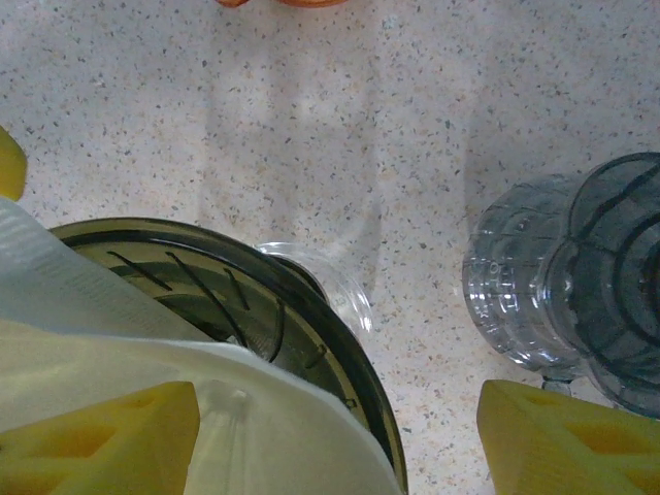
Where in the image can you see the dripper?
(222, 293)

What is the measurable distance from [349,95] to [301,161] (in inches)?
1.95

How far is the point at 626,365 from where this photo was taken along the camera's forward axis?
138mm

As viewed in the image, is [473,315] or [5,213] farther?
[473,315]

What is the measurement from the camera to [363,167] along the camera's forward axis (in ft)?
0.803

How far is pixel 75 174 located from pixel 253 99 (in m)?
0.124

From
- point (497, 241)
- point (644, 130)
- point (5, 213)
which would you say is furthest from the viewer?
point (644, 130)

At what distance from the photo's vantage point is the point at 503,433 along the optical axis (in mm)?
81

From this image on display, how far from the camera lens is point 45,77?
25.9 centimetres

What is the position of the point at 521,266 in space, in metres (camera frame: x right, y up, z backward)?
(0.085, -0.007, -0.180)

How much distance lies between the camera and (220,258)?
76 mm

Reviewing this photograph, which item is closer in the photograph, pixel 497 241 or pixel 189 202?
pixel 497 241

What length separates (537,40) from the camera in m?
0.239

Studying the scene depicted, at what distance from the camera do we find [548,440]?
0.065 metres

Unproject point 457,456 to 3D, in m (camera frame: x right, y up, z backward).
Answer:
(0.075, -0.122, -0.239)

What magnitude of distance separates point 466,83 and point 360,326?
16.0 centimetres

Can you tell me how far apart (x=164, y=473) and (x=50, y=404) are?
0.043m

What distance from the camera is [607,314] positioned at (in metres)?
0.138
